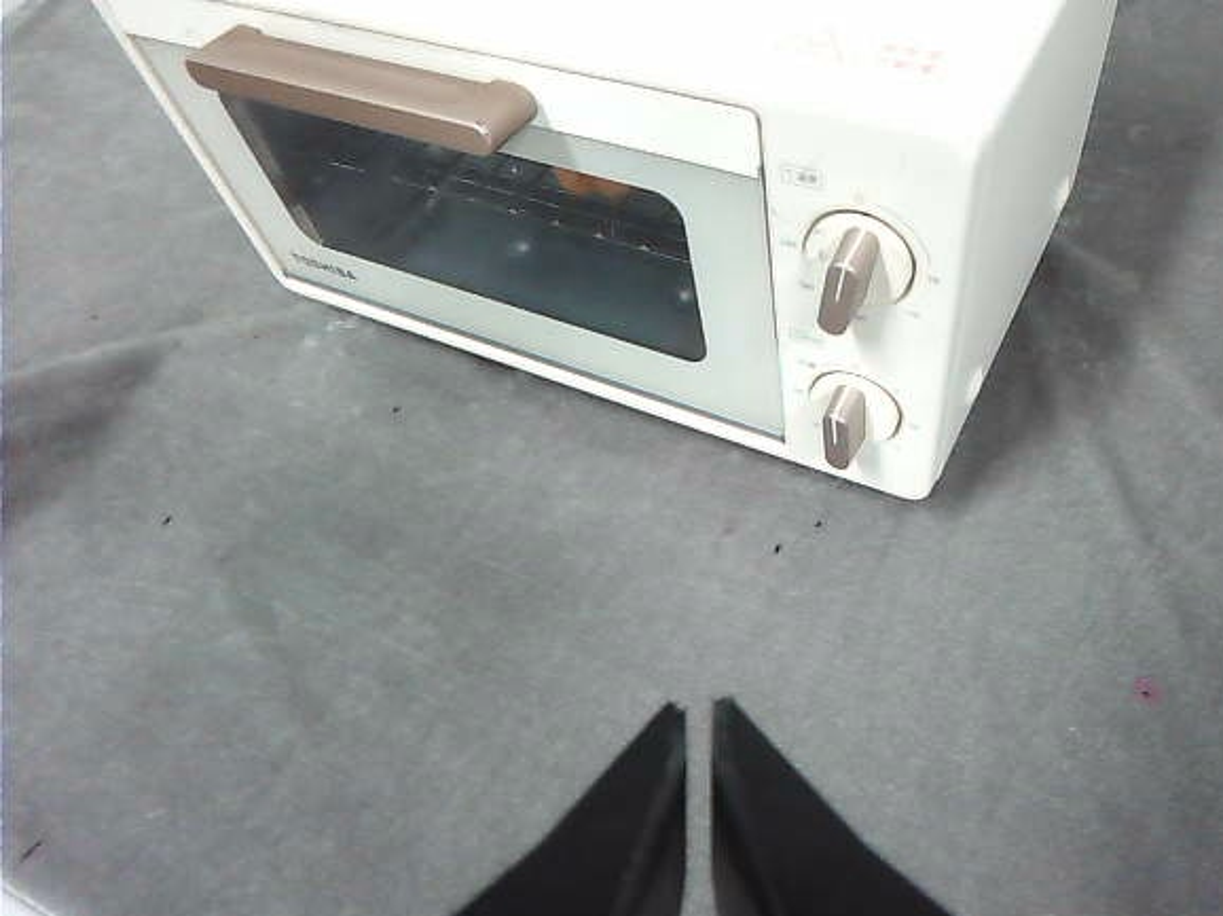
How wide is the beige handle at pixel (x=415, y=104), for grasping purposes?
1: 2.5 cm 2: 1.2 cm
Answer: 1
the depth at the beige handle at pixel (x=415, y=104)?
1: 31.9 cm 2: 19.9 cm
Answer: 1
